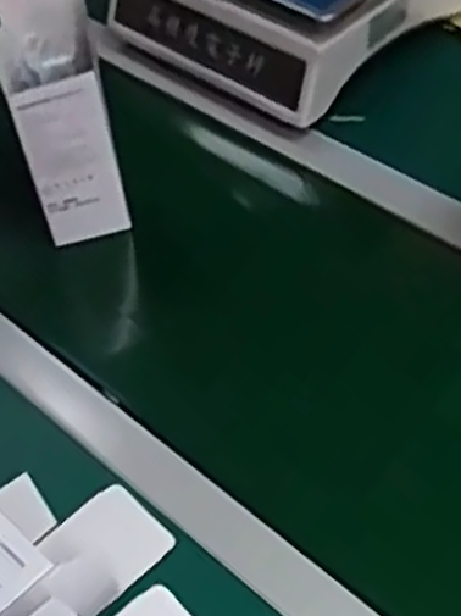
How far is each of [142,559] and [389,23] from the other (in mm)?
552

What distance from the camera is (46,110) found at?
28.50 inches

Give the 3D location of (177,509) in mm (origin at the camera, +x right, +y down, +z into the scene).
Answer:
(-62, 237, 1041)

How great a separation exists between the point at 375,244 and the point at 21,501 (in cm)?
67.0

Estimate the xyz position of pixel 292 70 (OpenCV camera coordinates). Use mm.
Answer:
(55, -215, 864)

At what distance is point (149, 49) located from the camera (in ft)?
3.224

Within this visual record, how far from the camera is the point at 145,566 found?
600 millimetres

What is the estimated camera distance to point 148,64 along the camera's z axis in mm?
982

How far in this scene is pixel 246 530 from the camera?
3.386 feet

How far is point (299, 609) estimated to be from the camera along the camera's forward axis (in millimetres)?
1028

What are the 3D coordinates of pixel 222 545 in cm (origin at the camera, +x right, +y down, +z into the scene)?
(-0.9, 27.8, 103.4)

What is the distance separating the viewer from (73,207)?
0.797 metres

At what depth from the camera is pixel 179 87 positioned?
96.9 cm

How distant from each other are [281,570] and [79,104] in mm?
579

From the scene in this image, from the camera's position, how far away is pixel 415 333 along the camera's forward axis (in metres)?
0.795

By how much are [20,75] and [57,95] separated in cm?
3.6
